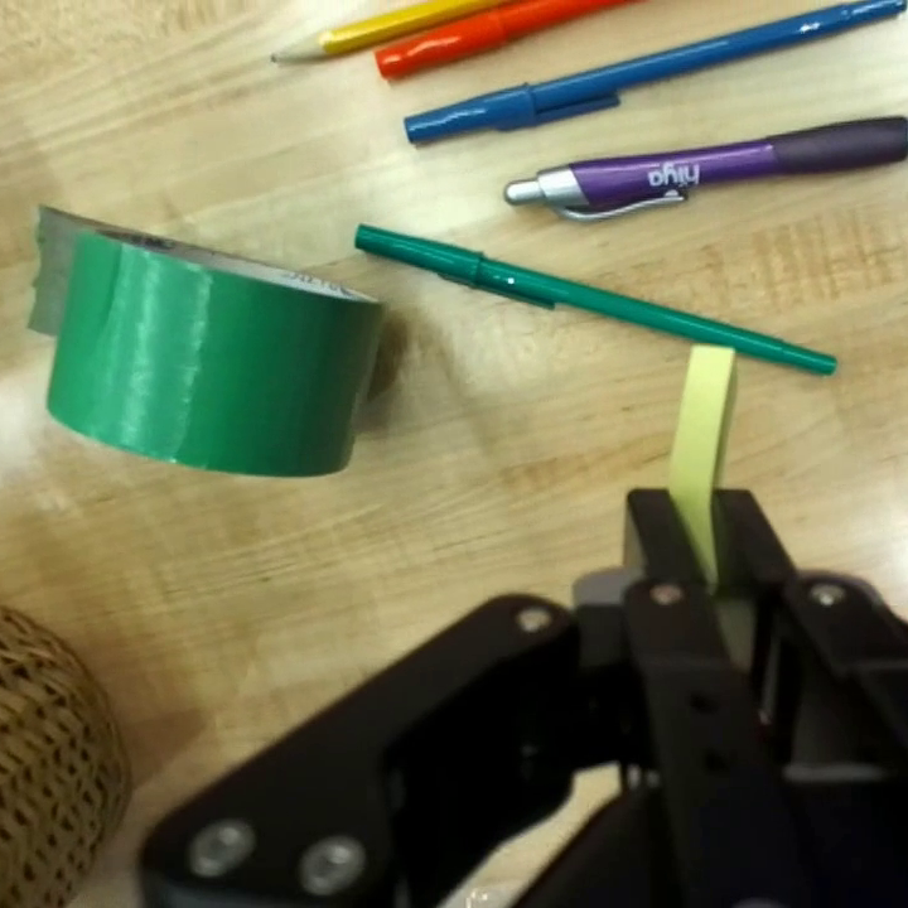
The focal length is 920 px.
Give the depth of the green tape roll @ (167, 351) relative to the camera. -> 21.7 cm
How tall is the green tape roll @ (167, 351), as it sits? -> 8.6 cm
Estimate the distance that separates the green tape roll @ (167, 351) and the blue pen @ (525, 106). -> 13.0 cm
